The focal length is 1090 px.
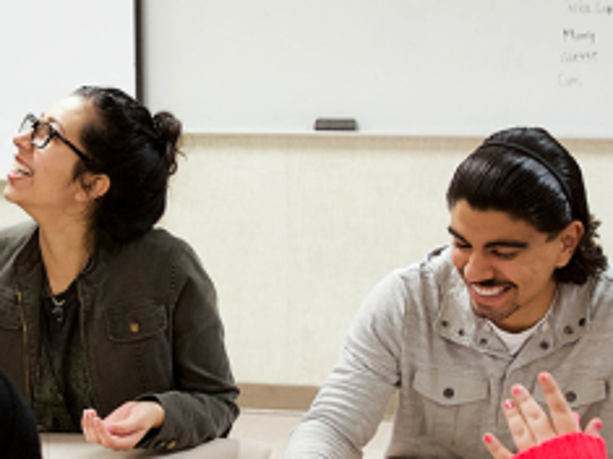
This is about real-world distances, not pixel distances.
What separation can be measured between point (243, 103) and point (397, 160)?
23.6 inches

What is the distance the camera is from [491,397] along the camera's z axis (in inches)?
80.3

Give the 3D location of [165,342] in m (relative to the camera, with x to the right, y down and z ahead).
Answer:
(-0.28, 0.23, 2.18)

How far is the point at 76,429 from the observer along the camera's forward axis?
2.20 meters

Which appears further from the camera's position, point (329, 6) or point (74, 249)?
point (329, 6)

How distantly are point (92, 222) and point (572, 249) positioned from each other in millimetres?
938

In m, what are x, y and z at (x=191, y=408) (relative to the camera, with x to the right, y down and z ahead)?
(-0.22, 0.34, 2.06)

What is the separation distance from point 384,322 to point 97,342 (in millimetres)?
567

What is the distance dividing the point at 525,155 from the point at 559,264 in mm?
216

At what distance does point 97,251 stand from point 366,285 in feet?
6.75

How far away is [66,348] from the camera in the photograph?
7.16 ft

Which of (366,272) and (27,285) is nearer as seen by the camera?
(27,285)

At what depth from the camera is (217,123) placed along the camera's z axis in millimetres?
4067

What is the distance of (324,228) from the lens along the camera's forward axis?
413 centimetres

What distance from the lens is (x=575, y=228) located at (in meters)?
1.96

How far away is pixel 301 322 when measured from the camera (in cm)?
421

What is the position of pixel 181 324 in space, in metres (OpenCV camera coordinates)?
(-0.25, 0.19, 2.19)

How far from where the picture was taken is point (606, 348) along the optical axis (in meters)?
2.01

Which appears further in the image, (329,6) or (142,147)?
(329,6)

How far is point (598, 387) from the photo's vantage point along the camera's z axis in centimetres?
202

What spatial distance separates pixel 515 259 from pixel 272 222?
2.28 metres
